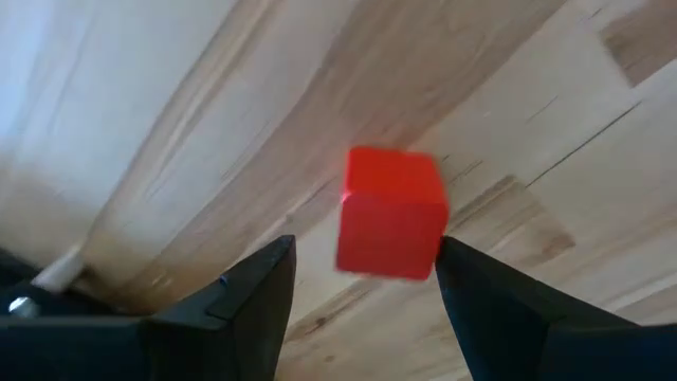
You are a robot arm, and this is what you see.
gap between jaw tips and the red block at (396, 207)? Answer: 2.6 cm
